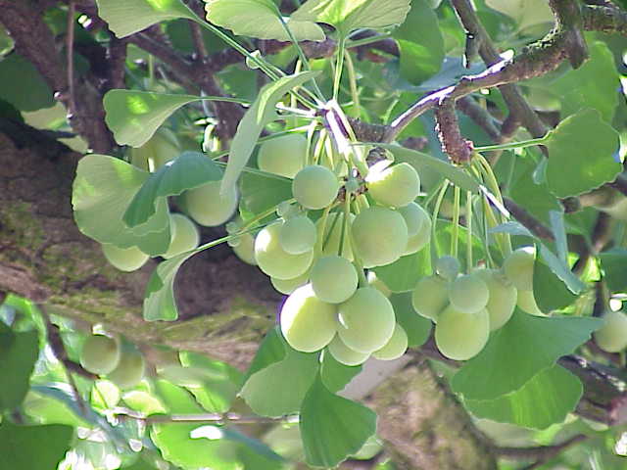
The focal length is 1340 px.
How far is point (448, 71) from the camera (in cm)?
66.8
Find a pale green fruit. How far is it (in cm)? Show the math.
Location: (308, 320)
Edge pixels: (299, 287), (315, 350)
Size in pixels = sqrt((315 - 299)**2 + (350 - 287)**2) = 65 px
Physical size ~ 2.4 cm
Depth = focal length * physical size / size in pixels = 1340 * 2.4 / 65 = 49.5 cm
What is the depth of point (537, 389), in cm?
56.7
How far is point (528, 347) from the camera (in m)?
0.515
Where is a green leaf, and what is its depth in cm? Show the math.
Location: (521, 352)
Edge pixels: (455, 390), (598, 319)
Size in pixels = sqrt((598 - 455)**2 + (390 - 319)**2) = 160 px
Physical size ~ 6.2 cm
Depth = focal length * physical size / size in pixels = 1340 * 6.2 / 160 = 51.9 cm
